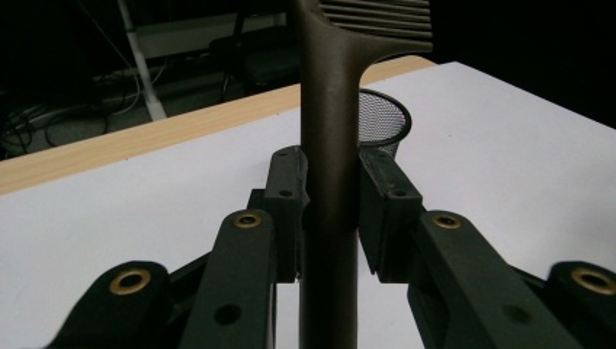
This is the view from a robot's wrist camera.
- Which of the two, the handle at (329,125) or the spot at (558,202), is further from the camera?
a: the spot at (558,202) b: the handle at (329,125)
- a: the spot at (558,202)
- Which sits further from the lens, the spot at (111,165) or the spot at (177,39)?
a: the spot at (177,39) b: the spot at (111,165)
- a: the spot at (177,39)
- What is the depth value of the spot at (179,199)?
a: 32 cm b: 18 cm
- a: 32 cm
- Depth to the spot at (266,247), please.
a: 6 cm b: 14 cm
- a: 6 cm
